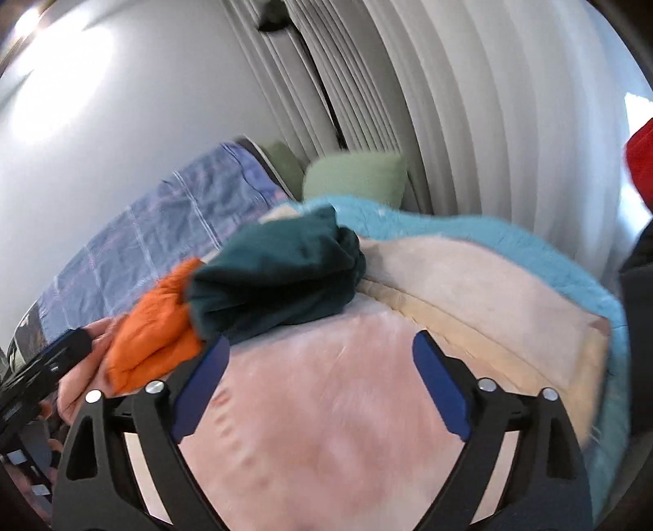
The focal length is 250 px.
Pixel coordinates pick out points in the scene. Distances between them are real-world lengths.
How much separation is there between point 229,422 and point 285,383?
0.070 meters

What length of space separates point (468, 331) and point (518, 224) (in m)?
0.617

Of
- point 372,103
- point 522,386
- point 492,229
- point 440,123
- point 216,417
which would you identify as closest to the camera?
point 522,386

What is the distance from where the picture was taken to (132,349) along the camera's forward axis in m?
0.270

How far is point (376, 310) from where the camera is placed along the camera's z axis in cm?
25.5

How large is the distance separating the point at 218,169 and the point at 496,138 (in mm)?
1108

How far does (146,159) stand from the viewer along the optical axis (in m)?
0.962

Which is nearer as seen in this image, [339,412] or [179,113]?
[339,412]

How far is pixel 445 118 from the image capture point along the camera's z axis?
60.4cm

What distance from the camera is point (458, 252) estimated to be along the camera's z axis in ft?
0.896

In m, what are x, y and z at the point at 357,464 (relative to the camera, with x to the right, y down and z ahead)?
(0.021, 0.134, 0.131)

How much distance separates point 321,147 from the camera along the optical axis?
1141mm

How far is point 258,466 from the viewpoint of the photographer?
147mm

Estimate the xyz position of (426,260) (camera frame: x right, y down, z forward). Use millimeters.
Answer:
(123, -9, 290)

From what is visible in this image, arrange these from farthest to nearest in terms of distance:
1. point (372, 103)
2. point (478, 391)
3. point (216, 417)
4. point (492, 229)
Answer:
1. point (372, 103)
2. point (492, 229)
3. point (216, 417)
4. point (478, 391)

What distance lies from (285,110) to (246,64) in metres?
0.434

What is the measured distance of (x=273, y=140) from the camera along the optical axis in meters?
1.305

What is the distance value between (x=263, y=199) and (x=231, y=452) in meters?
0.998

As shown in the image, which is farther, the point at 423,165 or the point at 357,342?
the point at 423,165

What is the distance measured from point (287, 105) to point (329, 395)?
1.354m

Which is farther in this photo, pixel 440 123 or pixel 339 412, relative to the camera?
pixel 440 123

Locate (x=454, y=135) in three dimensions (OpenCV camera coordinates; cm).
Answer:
(40.0, -41.0, 62.7)

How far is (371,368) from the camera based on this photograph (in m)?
0.197
